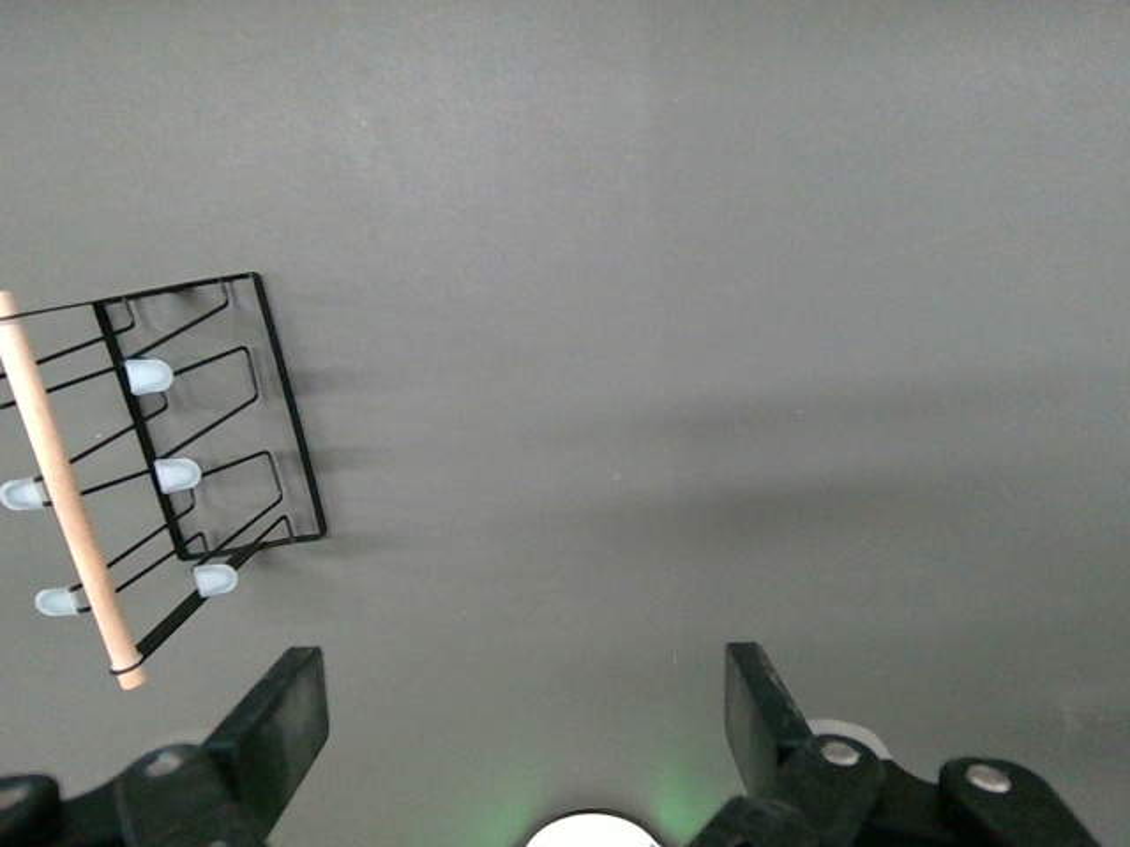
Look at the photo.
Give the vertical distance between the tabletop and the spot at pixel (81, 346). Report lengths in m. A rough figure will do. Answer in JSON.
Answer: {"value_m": 0.02}
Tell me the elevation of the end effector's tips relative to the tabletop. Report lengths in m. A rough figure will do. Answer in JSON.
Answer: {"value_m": 0.40}
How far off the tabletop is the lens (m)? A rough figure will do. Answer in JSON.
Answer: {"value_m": 0.54}
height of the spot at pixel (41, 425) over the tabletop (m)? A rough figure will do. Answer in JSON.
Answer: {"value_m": 0.17}
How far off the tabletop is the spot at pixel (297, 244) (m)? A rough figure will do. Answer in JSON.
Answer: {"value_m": 0.00}
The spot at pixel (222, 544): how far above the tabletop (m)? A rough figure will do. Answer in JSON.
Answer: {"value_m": 0.02}
